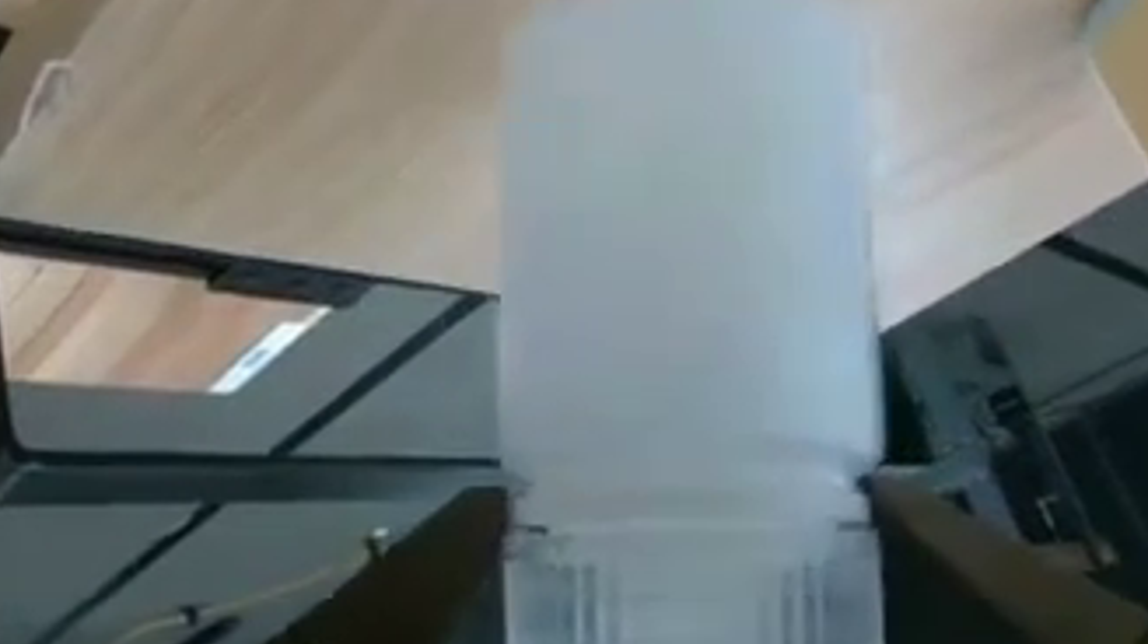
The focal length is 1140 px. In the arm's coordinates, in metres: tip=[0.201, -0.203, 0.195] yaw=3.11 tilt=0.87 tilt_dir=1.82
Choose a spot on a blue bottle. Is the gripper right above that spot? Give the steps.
Blue bottle: at (694, 334)
Spot straight below the gripper: (499, 49)
Error right in the image ≈ 0.005 m
Error up in the image ≈ 0.016 m (measured parallel to the ground, though from here the point appears below the landing spot)
Image right, in the arm's axes = (cos(yaw), sin(yaw)) = (cos(3.11), sin(3.11)) = (-1.000, 0.032)
Image up, in the arm's axes = (-sin(yaw), cos(yaw)) = (-0.032, -1.000)
Move = error right × image right + error up × image up = 0.005 × (-1.000, 0.032) + 0.016 × (-0.032, -1.000) = (-0.006, -0.016) m
New position = tip + move = (0.201, -0.203) + (-0.006, -0.016) = (0.195, -0.219) m
Length of the move = √((-0.006)² + (-0.016)²) = 0.017 m
Lined up (within 0.02 m)? 0.017 < 0.02, so yes
